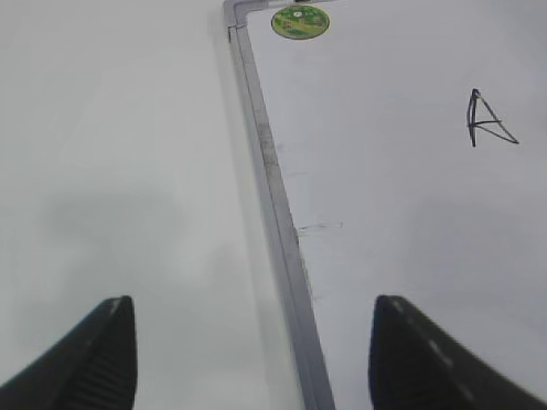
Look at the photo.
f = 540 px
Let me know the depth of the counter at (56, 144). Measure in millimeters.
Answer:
423
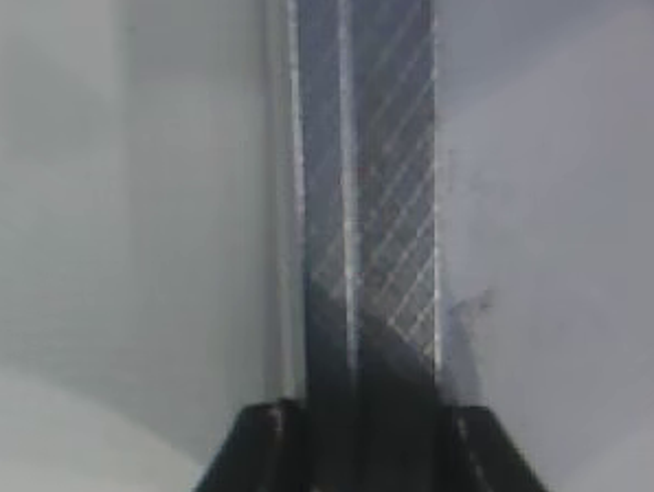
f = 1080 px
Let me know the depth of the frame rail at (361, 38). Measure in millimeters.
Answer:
125
